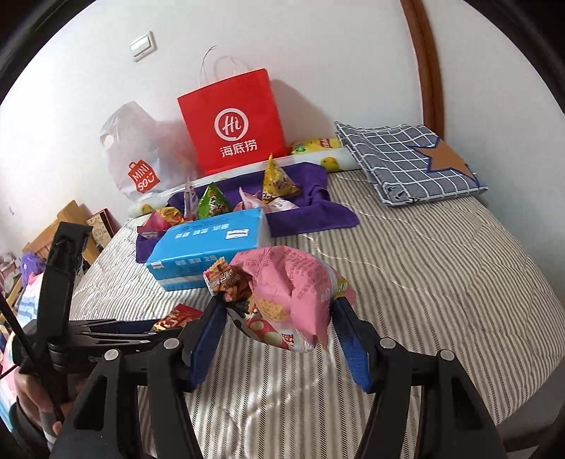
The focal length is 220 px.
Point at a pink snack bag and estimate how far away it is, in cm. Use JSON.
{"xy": [293, 286], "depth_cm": 10.0}
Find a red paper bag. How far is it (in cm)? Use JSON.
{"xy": [230, 117], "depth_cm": 44.5}
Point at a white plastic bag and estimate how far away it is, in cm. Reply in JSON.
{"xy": [146, 163], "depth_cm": 47.4}
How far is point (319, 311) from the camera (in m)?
0.092
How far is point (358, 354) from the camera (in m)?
0.073
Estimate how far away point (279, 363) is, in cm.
17.5
